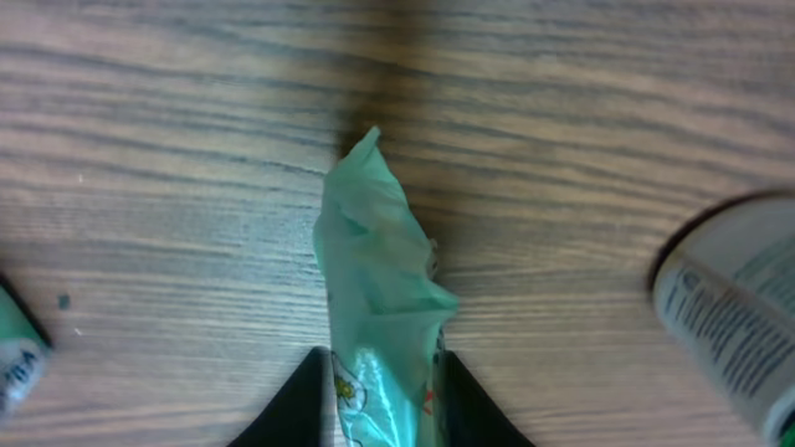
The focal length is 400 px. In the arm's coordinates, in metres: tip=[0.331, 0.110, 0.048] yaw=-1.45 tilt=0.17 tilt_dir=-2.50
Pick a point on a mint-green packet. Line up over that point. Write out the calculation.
Mint-green packet: at (390, 309)
Spot straight below the gripper: (381, 236)
Error right in the picture ≈ -0.001 m
Error up in the picture ≈ 0.024 m (as if seen from straight overhead; perspective puts the point's pixel below the landing spot)
Picture right, in the arm's axes = (cos(yaw), sin(yaw)) = (cos(-1.45), sin(-1.45)) = (0.121, -0.993)
Picture up, in the arm's axes = (-sin(yaw), cos(yaw)) = (0.993, 0.121)
Move = error right * picture right + error up * picture up = -0.001 * (0.121, -0.993) + 0.024 * (0.993, 0.121) = (0.024, 0.004) m
Target = tip + move = (0.331, 0.110) + (0.024, 0.004) = (0.355, 0.114) m
Length of the move = sqrt(0.024^2 + 0.004^2) = 0.024 m
Lined up to begin with (within 0.02 m)? 0.024 >= 0.02, so no
